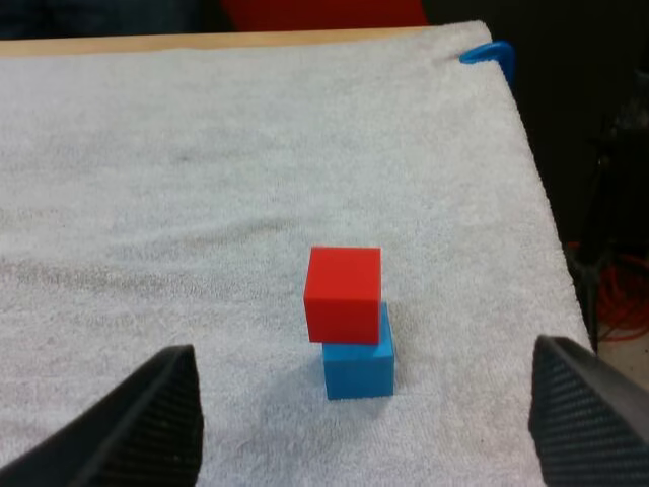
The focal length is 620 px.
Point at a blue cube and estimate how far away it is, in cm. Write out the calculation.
Position in the image: (360, 368)
Edges: (323, 354), (394, 348)
Size in pixels = √((394 - 323)² + (354 - 348)²) = 71 px
Actual size ≈ 3.7 cm
Distance from the camera = focal length × actual size / size in pixels = 620 × 3.7 / 71 = 32.3 cm
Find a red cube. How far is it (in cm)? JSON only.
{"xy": [344, 294], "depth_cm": 30.6}
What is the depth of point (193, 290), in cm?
41.1
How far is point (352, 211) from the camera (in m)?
0.461
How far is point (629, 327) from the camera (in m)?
1.252
